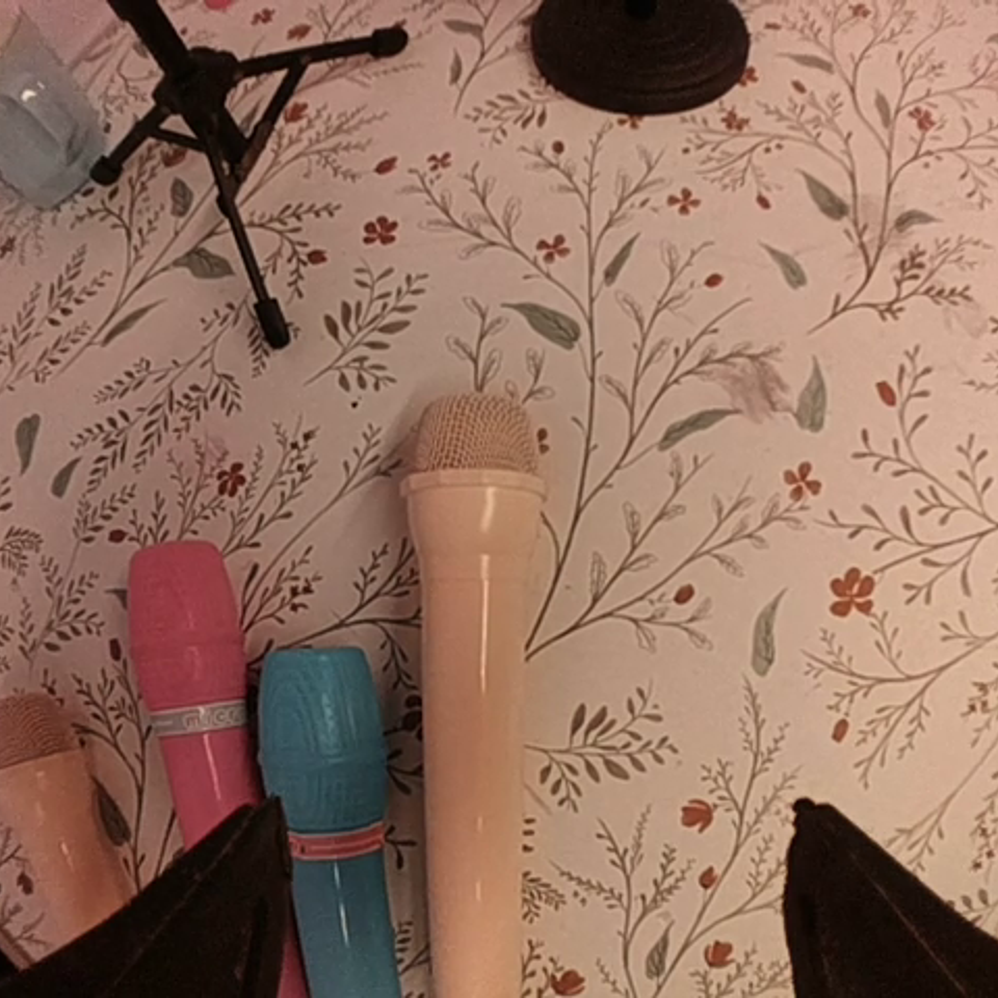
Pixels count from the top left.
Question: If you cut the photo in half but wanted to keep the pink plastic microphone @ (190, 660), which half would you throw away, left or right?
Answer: right

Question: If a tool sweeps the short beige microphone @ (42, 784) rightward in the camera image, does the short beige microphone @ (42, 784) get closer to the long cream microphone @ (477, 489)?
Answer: yes

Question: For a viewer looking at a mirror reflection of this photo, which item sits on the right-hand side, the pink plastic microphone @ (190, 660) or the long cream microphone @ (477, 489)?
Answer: the pink plastic microphone

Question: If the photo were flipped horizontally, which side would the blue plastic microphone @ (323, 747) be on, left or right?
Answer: right

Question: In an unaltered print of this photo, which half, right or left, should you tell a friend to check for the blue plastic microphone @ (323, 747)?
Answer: left

